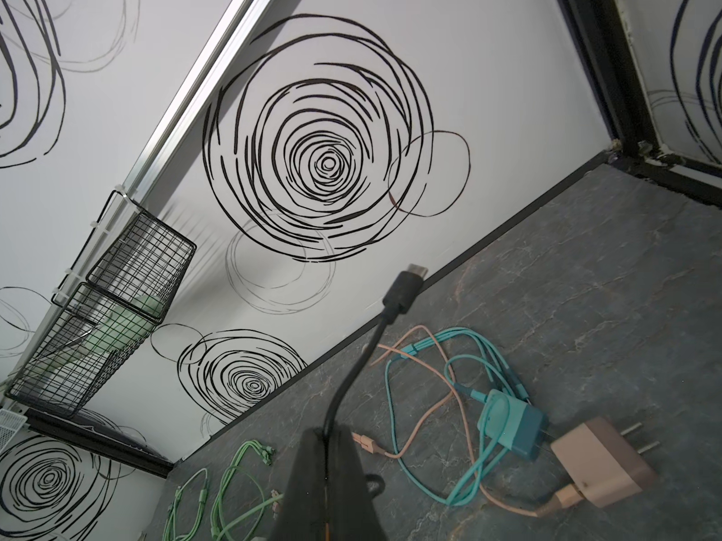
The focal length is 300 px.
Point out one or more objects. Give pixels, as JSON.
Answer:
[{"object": "black cable", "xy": [397, 294]}]

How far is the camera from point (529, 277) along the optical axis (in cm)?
40.0

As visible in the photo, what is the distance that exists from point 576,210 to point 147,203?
0.57 m

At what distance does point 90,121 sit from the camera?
357 millimetres

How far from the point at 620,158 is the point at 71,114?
716 millimetres

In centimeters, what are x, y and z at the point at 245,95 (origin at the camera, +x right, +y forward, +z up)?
(-15.0, 37.2, 21.1)

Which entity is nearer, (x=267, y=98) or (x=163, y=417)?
(x=267, y=98)

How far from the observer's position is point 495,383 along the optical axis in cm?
35.2

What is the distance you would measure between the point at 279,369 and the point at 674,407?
1.931ft

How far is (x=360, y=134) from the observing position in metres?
0.42

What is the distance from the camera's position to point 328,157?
42.8 centimetres

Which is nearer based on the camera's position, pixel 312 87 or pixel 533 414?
pixel 533 414

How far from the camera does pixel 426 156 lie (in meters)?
0.44

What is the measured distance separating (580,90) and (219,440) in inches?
34.86

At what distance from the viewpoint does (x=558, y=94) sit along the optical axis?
1.360 ft

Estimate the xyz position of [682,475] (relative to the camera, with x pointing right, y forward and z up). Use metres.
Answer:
(0.217, 0.237, -0.131)

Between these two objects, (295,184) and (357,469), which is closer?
(357,469)

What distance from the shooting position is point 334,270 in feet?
1.75
